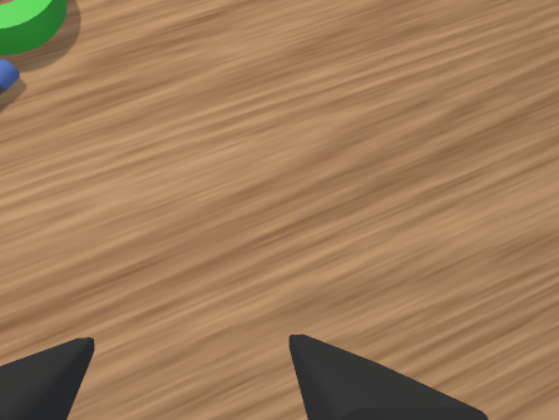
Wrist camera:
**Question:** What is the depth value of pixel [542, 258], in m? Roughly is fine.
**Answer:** approximately 0.25 m

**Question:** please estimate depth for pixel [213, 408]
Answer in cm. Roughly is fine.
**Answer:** approximately 20 cm

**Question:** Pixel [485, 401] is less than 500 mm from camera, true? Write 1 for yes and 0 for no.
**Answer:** 1

